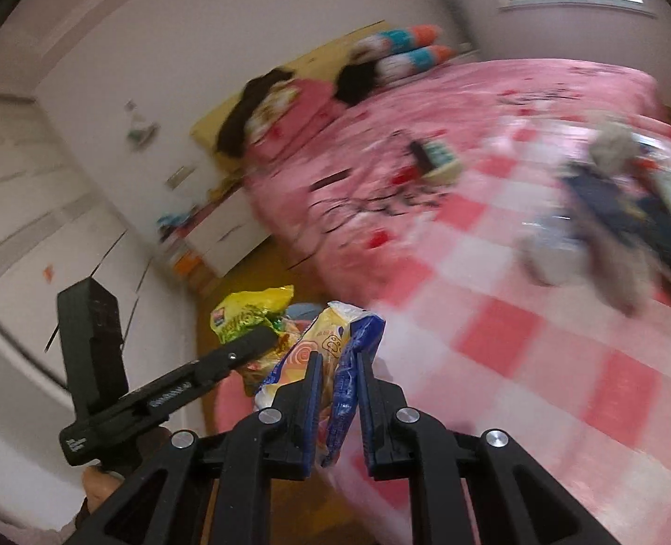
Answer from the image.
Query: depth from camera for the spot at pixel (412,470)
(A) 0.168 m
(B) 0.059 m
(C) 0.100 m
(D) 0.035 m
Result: B
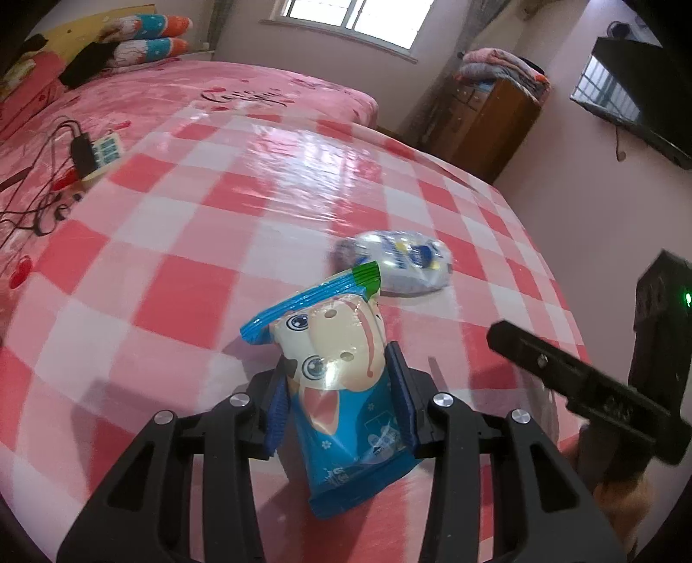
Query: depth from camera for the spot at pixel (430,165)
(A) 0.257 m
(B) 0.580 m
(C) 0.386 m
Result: C
